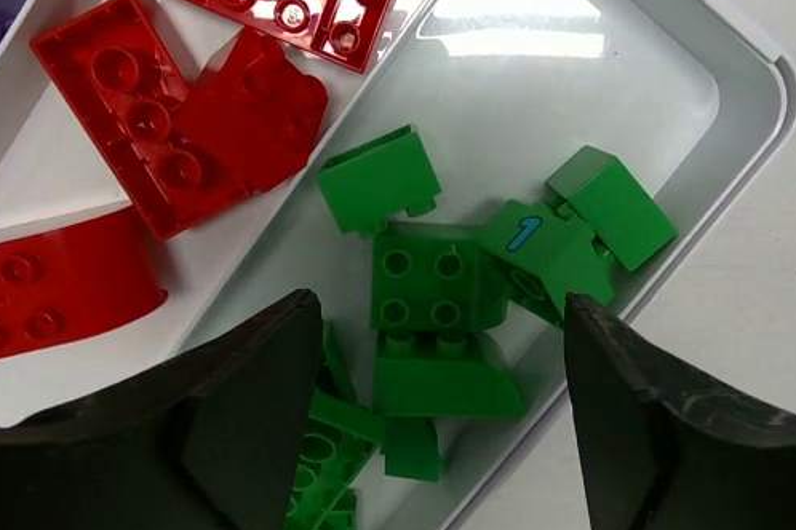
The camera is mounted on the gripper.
How far do the fingertips need to slide left or right to match up with the small green square brick @ (597, 189)? No need to be exact. Answer in a sentence.
The left-right offset of the small green square brick @ (597, 189) with respect to the end effector is 4 centimetres right.
In the direction the gripper is pointing, how far off is the small green square brick @ (597, 189)? No need to be exact. Answer in a sentence.
Counting only the direction the gripper points, the small green square brick @ (597, 189) is ahead of the jaw tips by 5 centimetres.
Fingertips to the stray green brick @ (384, 177), what's the distance? No need to be exact. Reply in plain English.
Distance from the fingertips to the stray green brick @ (384, 177): 5 centimetres.
